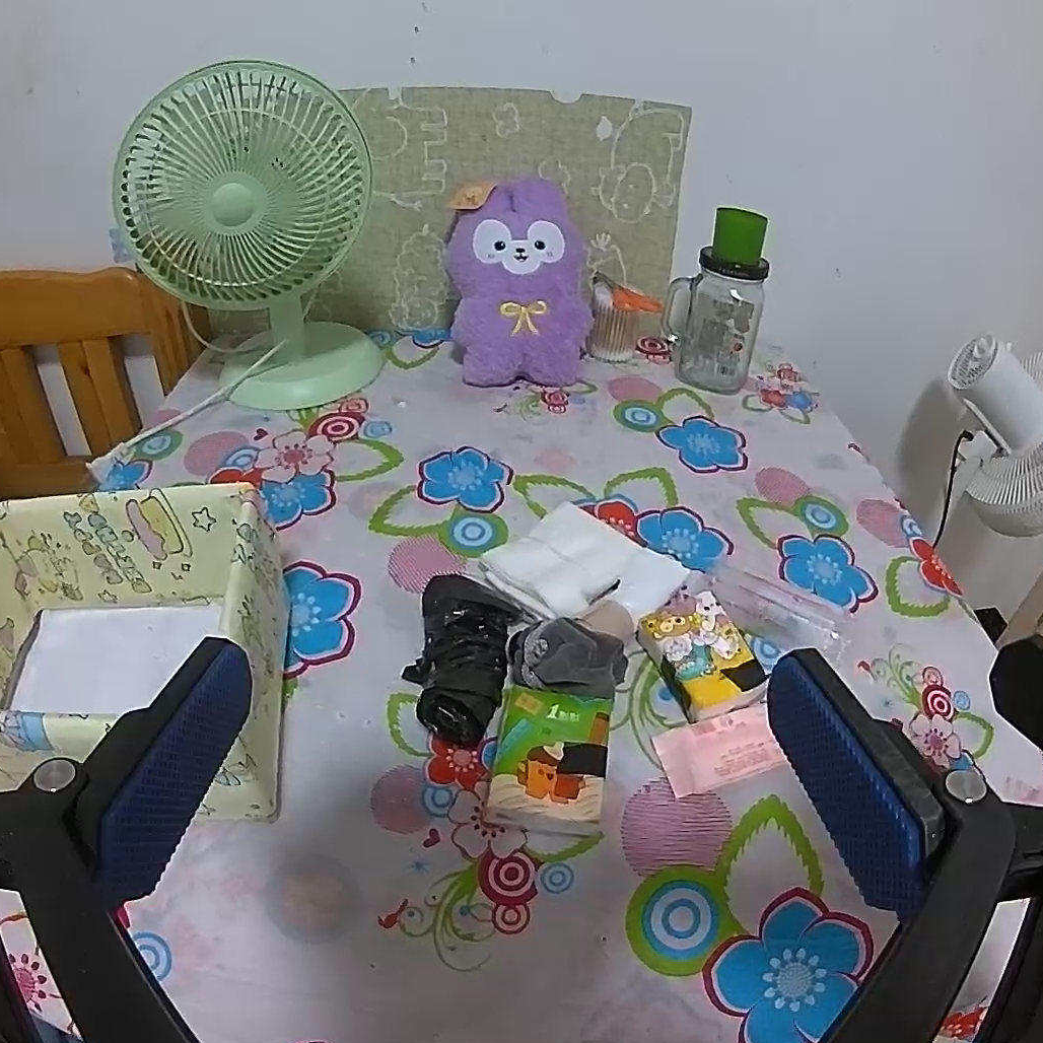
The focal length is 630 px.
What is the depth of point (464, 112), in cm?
58.1
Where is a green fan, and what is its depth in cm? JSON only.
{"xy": [241, 176], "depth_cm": 39.6}
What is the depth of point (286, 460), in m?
0.50
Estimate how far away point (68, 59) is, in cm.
47.8
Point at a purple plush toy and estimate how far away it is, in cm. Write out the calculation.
Position in the image: (517, 253)
Opposite edges: (457, 288), (581, 278)
Span in the image = √((581 − 457)² + (288 − 278)²) = 124 px
Real span ≈ 12.4 cm
Distance = focal length × real span / span in the image = 630 × 12.4 / 124 = 63.0 cm
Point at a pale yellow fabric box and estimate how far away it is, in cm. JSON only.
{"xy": [191, 542], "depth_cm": 32.1}
